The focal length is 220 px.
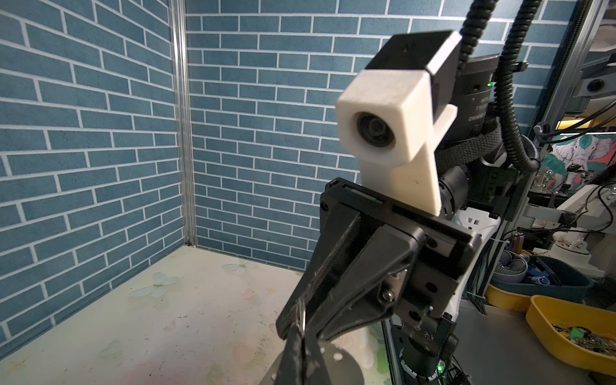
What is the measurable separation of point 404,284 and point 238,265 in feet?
2.259

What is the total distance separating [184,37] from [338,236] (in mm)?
844

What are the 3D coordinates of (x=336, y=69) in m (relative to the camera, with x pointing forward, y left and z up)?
(0.604, -0.103, 0.370)

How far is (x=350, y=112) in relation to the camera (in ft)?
0.281

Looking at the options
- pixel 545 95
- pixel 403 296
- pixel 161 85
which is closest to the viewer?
pixel 403 296

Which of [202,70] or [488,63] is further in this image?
[202,70]

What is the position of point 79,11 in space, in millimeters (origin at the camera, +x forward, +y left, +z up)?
(442, 447, 381)

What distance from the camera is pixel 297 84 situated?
64.0 centimetres

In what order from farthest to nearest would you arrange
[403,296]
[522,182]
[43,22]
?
[43,22]
[522,182]
[403,296]

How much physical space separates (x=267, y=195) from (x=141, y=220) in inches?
15.43

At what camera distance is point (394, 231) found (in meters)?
0.113

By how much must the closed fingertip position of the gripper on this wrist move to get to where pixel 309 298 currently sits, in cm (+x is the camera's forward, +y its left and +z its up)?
(2.4, -0.6, 0.6)

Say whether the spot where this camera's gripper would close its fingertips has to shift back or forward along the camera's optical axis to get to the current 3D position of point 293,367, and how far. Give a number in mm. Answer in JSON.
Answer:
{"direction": "back", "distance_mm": 25}

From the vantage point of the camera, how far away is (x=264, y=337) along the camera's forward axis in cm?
49.5

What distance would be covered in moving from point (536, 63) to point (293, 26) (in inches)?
23.60

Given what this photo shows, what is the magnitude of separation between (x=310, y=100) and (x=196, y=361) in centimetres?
66.6

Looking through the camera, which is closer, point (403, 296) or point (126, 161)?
point (403, 296)

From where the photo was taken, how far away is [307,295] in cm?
11.7

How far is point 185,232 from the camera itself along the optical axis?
85.9cm

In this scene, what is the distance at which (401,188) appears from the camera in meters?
0.125

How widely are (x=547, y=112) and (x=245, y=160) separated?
81.6 cm

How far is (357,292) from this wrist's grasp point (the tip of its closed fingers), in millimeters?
37

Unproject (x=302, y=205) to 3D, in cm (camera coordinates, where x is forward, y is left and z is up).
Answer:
(74.6, -1.0, 1.4)

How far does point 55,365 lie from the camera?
1.286ft

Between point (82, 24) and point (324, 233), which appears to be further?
point (82, 24)

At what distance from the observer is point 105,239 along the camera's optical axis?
1.848 feet

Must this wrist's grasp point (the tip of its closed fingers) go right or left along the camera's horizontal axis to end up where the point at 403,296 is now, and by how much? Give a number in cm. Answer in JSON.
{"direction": "right", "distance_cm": 6.6}
